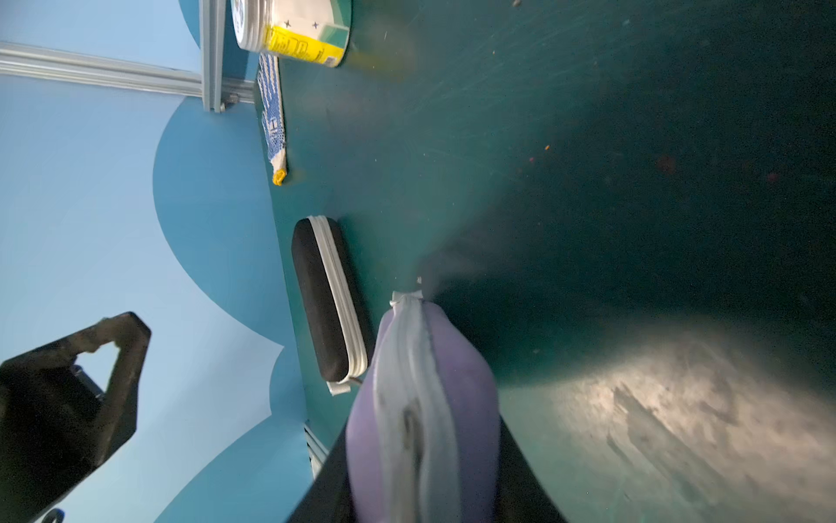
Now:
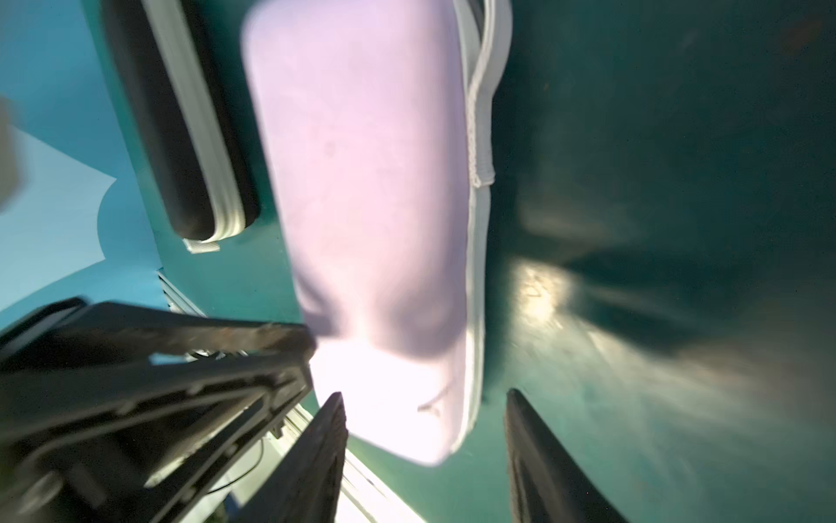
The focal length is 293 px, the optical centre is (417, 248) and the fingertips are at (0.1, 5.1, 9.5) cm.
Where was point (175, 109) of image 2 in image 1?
[327, 287]
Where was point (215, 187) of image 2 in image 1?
[349, 336]
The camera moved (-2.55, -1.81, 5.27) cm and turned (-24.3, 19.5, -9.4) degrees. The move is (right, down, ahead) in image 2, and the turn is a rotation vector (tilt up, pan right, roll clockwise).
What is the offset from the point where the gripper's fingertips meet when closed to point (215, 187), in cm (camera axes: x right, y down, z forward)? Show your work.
Same point in image 1: (349, 336)
Lens distortion: small, but non-square pixels can throw off triangulation
Depth: about 21.4 cm
Right of the camera: about -14.8 cm
Down from the camera: about -4.1 cm
From the fingertips = (right, down, depth) - fingertips = (-14.8, -4.1, 21.4) - (0.1, 5.1, 9.5) = (-14.9, -9.2, 11.9) cm
Between the fingers? no
